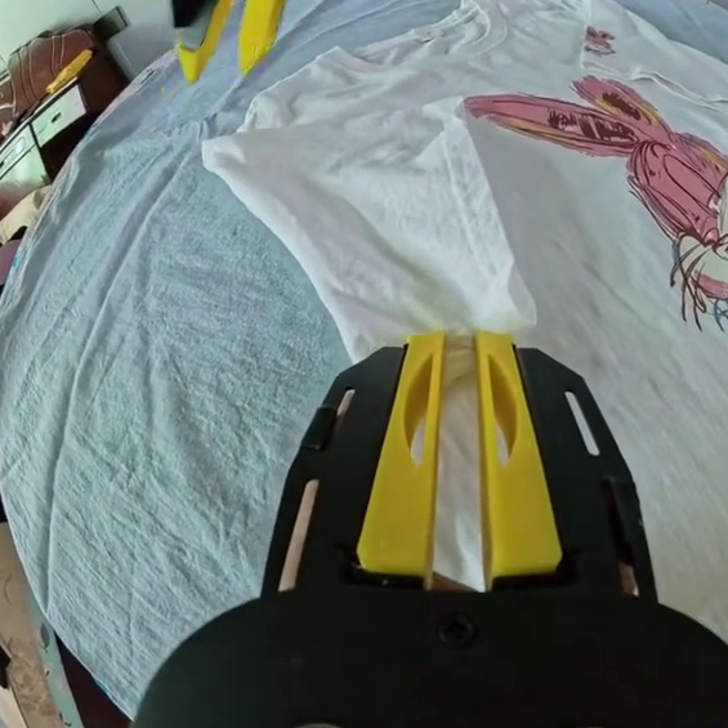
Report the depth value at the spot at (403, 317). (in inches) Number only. 9
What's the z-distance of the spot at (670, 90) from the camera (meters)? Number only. 0.23
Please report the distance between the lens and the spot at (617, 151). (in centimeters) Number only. 23
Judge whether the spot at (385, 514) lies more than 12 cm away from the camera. No
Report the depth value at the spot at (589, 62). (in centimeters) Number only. 27
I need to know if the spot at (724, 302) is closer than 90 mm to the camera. No
